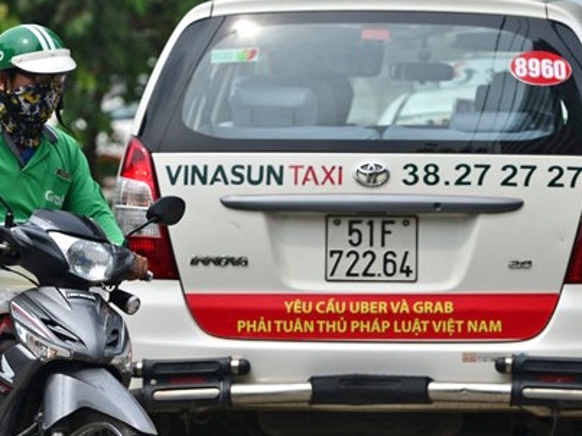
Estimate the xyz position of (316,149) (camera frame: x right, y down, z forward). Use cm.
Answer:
(8, -21, 1469)

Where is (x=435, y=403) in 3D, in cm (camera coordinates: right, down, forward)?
(44, 57, 1445)

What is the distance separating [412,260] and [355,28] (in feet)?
3.52

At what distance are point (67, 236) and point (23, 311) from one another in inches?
9.6

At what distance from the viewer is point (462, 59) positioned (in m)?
15.4

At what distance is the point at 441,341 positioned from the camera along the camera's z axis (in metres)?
14.5

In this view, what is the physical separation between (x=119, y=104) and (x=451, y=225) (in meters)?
61.7

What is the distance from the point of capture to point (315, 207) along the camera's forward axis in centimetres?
1455

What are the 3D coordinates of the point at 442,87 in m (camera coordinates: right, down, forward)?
(0.54, -0.46, 16.62)

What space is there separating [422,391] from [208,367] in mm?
698

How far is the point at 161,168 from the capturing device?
49.0ft

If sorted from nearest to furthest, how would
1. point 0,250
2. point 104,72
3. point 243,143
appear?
1. point 0,250
2. point 243,143
3. point 104,72

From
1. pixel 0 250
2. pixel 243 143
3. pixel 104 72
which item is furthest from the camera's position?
pixel 104 72

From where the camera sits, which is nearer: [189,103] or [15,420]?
[15,420]

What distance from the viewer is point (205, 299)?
48.5 feet

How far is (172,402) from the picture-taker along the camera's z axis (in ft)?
47.9

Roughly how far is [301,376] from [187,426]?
1059 mm

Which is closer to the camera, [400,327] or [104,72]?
[400,327]

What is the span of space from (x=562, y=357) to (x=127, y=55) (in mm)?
43267

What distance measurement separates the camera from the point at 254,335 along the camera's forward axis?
14.7 m

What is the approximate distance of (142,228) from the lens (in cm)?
1362

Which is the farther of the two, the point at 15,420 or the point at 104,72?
the point at 104,72

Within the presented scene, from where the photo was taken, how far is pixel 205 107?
15188 mm
